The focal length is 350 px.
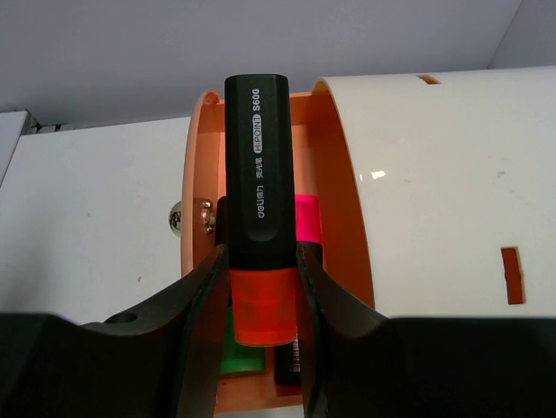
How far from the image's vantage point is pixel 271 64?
1.746ft

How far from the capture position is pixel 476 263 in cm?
13.5

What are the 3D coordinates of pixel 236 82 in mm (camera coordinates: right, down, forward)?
(-15, -47, 132)

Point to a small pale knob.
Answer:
[177,217]

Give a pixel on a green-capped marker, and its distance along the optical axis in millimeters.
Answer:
[244,357], 173 millimeters

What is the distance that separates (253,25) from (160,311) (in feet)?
1.584

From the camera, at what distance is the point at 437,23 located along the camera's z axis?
505 mm

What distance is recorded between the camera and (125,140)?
1.676 feet

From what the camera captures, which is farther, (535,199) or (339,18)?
(339,18)

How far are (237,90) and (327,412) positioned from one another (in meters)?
0.108

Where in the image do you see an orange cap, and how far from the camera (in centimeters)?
(263, 307), 13.3 centimeters

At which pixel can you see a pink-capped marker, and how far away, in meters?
[307,219], 0.204 meters

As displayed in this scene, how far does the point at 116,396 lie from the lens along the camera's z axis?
0.050 meters

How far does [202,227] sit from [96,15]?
0.422 meters

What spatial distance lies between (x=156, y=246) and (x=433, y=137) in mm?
346

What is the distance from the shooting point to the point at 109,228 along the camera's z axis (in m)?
0.434

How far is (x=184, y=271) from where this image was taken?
140mm

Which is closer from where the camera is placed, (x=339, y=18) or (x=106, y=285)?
(x=106, y=285)

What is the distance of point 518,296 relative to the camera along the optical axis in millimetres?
133

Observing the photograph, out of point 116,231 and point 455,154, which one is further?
point 116,231

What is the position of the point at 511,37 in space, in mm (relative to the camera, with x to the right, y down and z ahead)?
(346, -254, 521)
